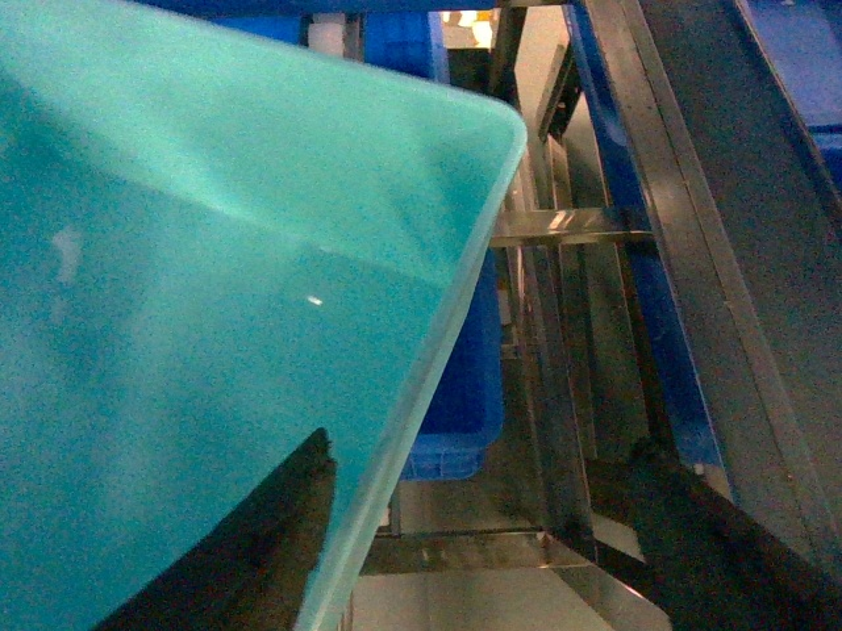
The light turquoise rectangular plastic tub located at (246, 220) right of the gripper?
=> No.
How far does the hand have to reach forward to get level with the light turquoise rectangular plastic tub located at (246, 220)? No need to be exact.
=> 16 cm.
